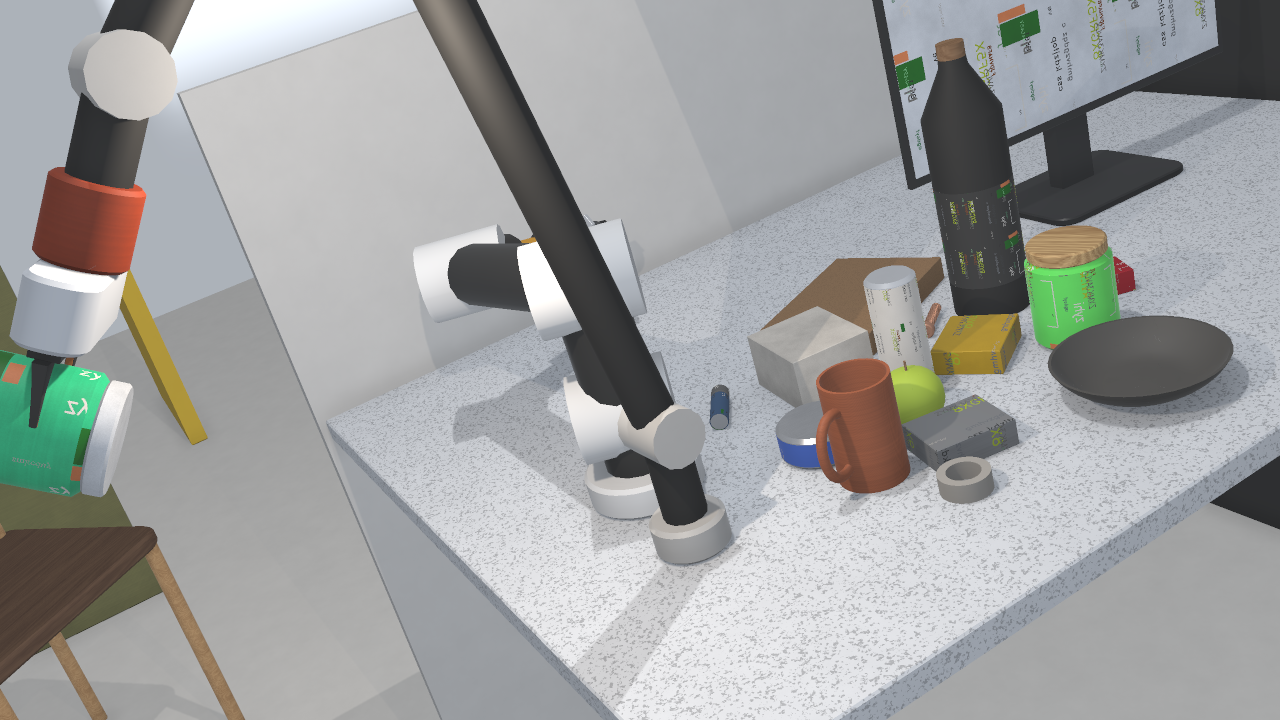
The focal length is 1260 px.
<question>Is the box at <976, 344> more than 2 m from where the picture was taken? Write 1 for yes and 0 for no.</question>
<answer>0</answer>
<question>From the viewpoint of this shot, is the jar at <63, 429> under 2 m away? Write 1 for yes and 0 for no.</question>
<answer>1</answer>
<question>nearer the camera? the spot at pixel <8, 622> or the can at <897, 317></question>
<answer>can at <897, 317></answer>
